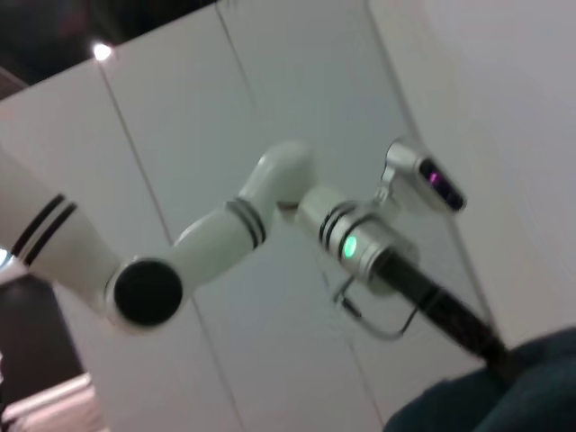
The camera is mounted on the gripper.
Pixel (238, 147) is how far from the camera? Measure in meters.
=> 1.441 meters
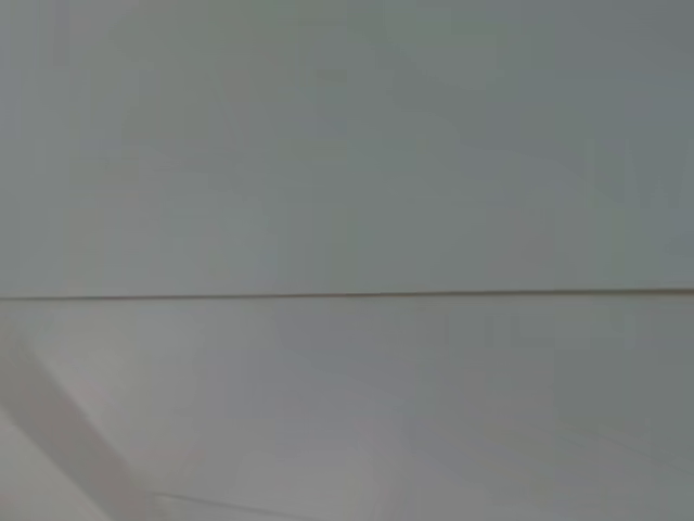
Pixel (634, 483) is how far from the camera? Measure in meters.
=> 0.486 meters
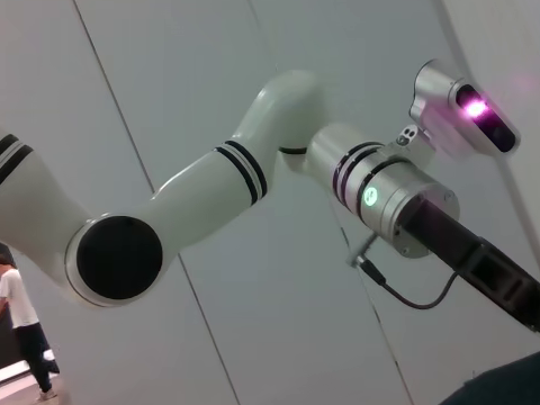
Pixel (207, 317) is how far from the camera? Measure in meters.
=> 1.582 meters
